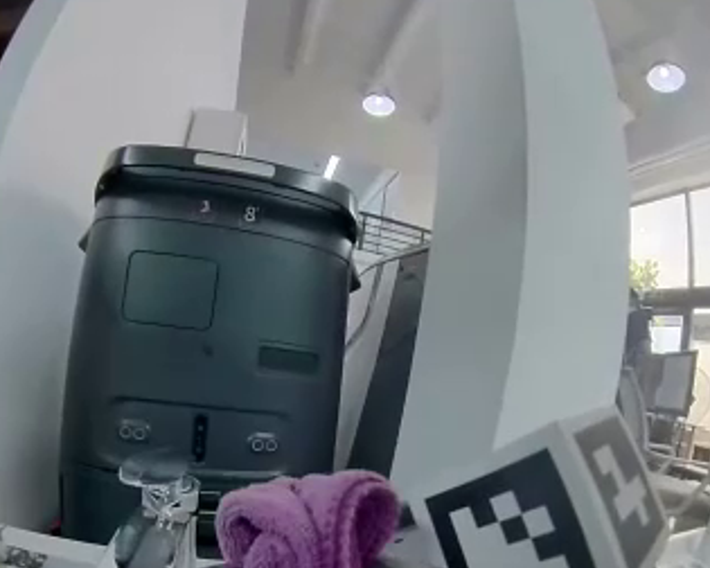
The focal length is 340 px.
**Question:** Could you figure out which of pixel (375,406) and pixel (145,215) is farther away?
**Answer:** Pixel (375,406)

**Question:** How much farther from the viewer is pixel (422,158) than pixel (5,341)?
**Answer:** 565.4 cm

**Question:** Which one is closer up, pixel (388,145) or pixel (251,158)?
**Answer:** Pixel (251,158)

